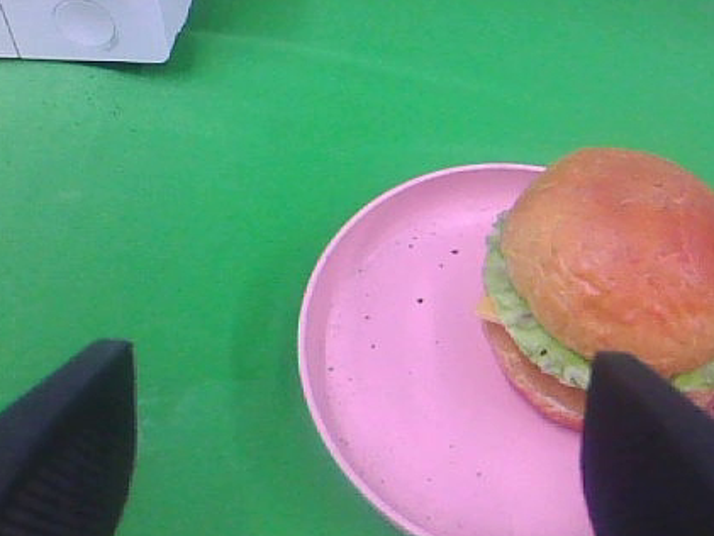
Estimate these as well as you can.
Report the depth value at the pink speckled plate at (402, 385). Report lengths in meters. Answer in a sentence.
The camera is separated from the pink speckled plate at (402, 385) by 0.407 m.
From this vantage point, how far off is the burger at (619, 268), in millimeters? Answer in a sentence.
The camera sees the burger at (619, 268) at a depth of 326 mm.
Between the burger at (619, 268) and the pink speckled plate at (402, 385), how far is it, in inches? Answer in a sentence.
The distance of the pink speckled plate at (402, 385) from the burger at (619, 268) is about 4.9 in.
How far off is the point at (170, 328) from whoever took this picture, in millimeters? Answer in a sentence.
The camera sees the point at (170, 328) at a depth of 429 mm.
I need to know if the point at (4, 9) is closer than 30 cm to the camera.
No.
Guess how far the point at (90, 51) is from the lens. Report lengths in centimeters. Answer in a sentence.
The point at (90, 51) has a depth from the camera of 50.9 cm.
